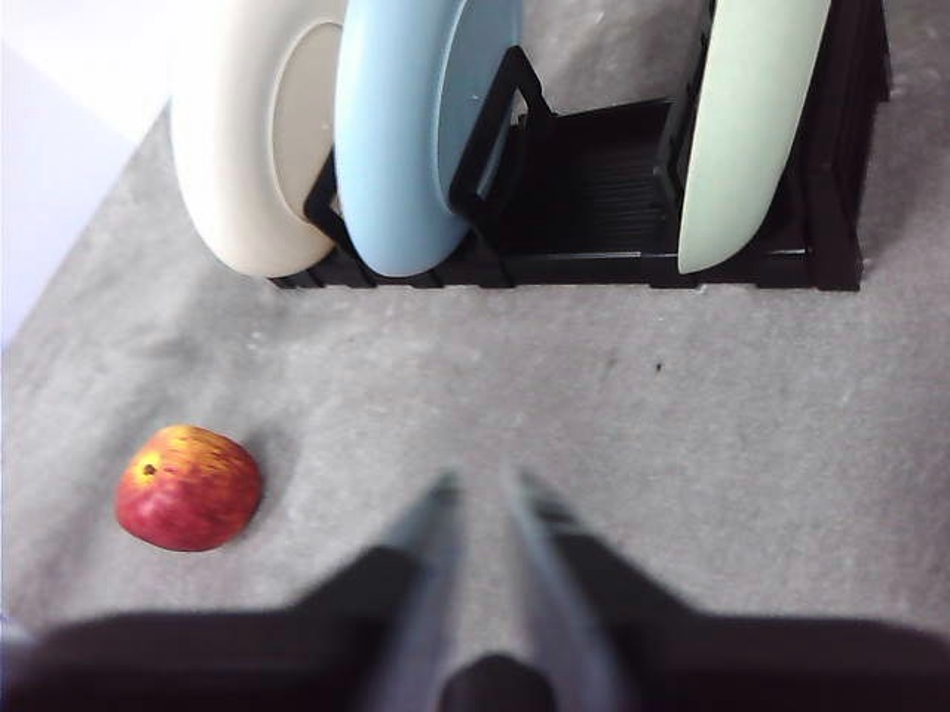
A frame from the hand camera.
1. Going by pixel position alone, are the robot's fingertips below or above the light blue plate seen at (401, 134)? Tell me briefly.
In the photo, the robot's fingertips are below the light blue plate seen at (401, 134).
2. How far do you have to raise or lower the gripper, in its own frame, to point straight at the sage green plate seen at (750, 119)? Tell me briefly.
Looks like 6.6 centimetres up.
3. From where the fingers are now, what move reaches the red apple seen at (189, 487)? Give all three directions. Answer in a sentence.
Head 16.5 centimetres left, 13.2 centimetres down and 20.7 centimetres forward.
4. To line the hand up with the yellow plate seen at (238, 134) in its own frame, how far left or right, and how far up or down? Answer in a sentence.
To center the yellow plate seen at (238, 134) on the tool axis, the gripper moves 12.7 centimetres left and 5.3 centimetres up.
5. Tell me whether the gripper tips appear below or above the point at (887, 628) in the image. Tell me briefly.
The gripper tips appear above the point at (887, 628) in the image.
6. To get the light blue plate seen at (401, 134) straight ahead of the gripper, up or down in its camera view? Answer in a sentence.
Shift up.
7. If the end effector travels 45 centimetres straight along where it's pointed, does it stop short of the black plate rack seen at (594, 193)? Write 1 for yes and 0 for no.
0
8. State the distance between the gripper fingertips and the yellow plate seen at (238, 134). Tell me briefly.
28.3 centimetres, roughly.
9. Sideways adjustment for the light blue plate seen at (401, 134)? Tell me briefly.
About 3.4 centimetres left.
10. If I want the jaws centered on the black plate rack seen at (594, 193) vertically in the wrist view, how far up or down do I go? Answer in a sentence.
Move 1.9 centimetres up.
